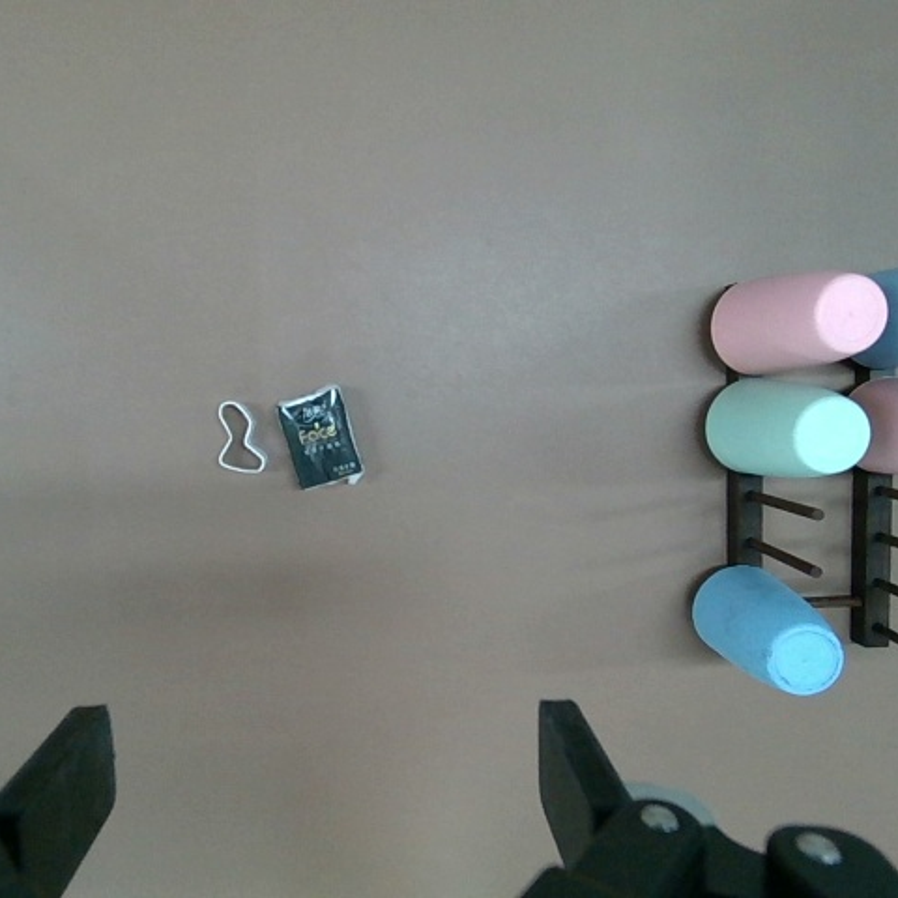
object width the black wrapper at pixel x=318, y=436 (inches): 2.0
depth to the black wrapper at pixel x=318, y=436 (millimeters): 581
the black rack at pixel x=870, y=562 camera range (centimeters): 60.0
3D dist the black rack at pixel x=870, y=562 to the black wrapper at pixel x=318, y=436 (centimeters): 47.2
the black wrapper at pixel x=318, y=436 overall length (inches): 2.9
